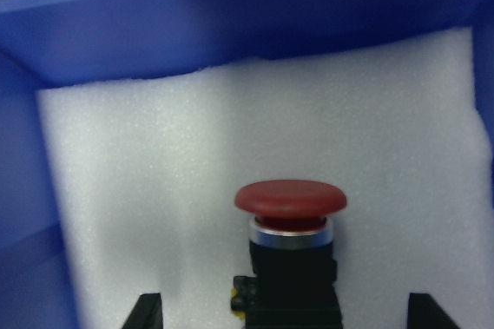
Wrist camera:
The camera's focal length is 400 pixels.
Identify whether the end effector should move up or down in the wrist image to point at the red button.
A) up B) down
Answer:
A) up
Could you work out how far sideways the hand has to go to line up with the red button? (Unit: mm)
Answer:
left 4 mm
